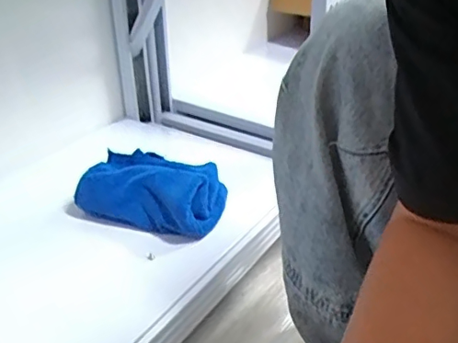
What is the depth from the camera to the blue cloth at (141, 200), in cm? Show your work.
Opposite edges: (80, 178), (225, 205)
Physical size across the view ≈ 19.7 cm
Size in the image = √((225 − 80)² + (205 − 178)²) = 147 px
Focal length ≈ 540 px
Distance = focal length × physical size / size in the image = 540 × 19.7 / 147 = 72.4 cm
